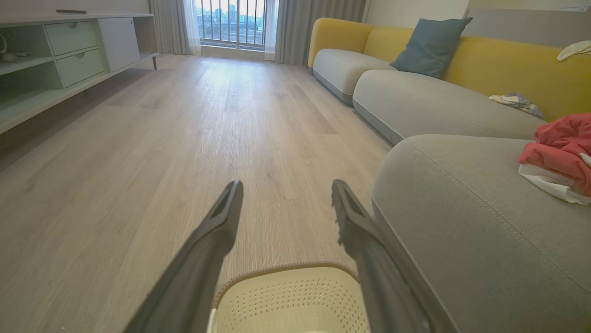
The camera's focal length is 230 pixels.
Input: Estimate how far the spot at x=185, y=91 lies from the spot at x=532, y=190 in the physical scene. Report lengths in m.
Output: 1.98
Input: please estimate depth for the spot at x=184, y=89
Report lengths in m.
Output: 1.81
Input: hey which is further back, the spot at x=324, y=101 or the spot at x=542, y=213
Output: spot at x=324, y=101
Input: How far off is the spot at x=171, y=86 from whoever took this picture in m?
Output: 1.85
